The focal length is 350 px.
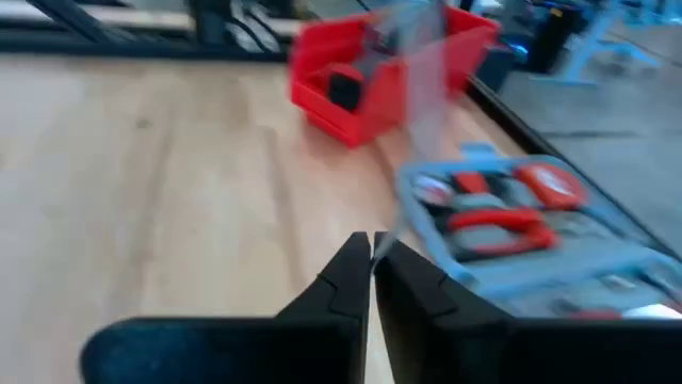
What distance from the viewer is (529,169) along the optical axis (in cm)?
34.6

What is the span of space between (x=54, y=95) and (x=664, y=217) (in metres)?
2.296

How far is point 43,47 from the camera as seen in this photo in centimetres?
40.6

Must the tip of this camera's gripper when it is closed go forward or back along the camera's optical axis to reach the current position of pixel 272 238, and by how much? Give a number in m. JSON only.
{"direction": "forward", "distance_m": 0.157}

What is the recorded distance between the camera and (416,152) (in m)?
0.380

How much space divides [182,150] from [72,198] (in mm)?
94

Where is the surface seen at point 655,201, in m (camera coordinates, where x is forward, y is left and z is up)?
(1.756, -1.613, -0.049)

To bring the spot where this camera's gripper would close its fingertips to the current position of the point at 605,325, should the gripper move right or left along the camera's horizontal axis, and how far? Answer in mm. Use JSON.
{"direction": "right", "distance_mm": 17}

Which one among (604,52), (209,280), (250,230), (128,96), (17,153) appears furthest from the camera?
(604,52)

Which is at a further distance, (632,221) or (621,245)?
(632,221)

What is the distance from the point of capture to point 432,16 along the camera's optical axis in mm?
445

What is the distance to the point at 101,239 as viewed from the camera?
0.242 m

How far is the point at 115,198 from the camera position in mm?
270

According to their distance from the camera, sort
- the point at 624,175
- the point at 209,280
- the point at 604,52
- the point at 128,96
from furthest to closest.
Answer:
the point at 604,52 > the point at 624,175 > the point at 128,96 > the point at 209,280

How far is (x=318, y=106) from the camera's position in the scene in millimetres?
350

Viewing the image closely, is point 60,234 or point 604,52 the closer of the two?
point 60,234

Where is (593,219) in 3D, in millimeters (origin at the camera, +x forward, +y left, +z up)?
(313, -231, -25)

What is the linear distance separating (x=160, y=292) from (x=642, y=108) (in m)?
3.452

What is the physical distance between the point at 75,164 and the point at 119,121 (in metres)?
0.071

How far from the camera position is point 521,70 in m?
2.786

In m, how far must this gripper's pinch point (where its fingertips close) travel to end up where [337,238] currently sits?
0.169

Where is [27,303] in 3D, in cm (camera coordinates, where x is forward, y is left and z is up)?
(20.4, 18.4, -6.6)

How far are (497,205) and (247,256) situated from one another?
0.214 m

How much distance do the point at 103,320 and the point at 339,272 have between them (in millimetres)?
197

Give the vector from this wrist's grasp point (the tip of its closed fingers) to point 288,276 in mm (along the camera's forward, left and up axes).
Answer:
(135, 46, -41)

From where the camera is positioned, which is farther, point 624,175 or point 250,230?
point 624,175

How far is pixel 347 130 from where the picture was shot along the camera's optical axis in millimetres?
340
